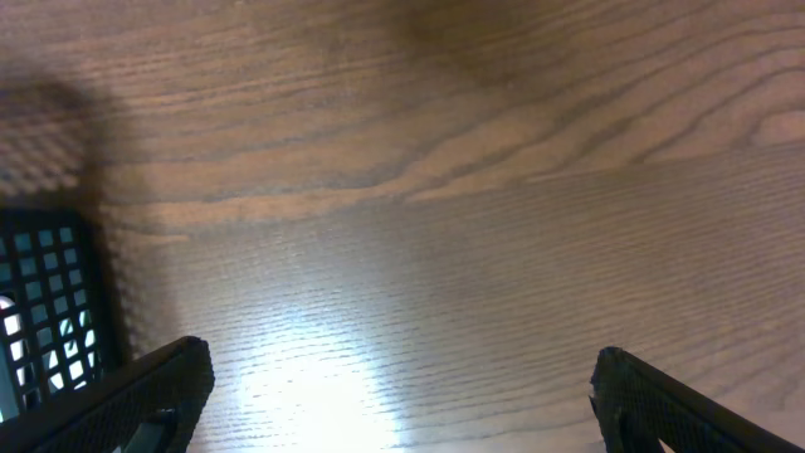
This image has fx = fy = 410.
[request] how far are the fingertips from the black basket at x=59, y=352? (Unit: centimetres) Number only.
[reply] 22.1
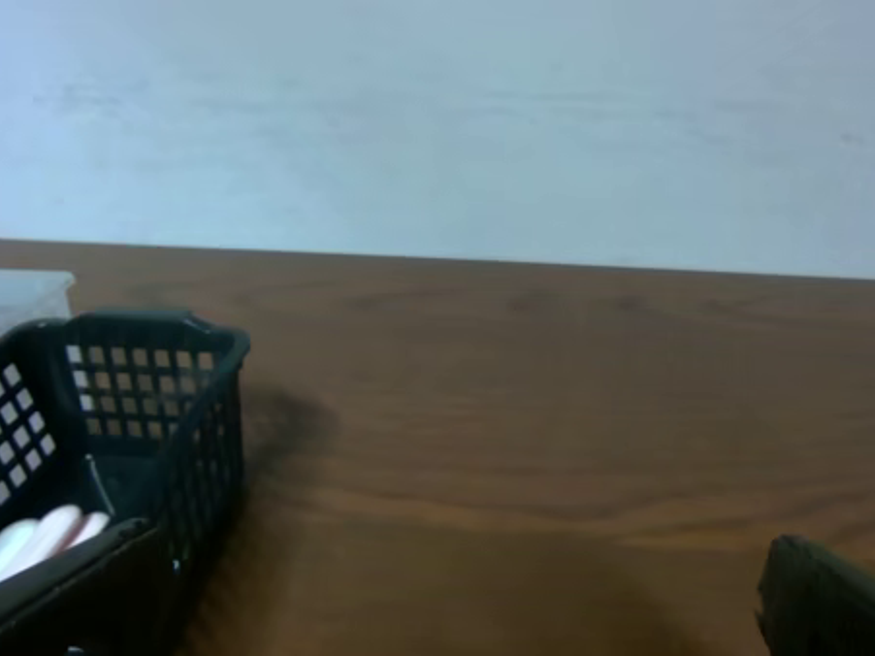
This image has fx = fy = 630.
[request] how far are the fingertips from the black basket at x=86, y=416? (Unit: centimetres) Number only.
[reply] 32.1
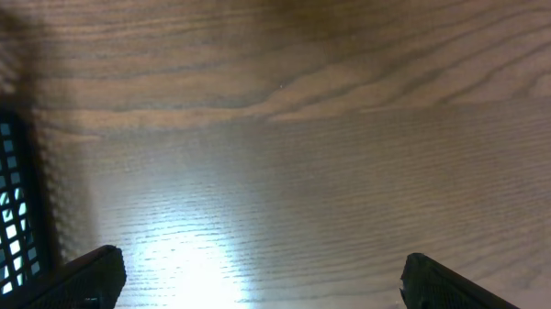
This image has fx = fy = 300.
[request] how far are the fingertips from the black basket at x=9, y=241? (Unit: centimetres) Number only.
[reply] 21.9
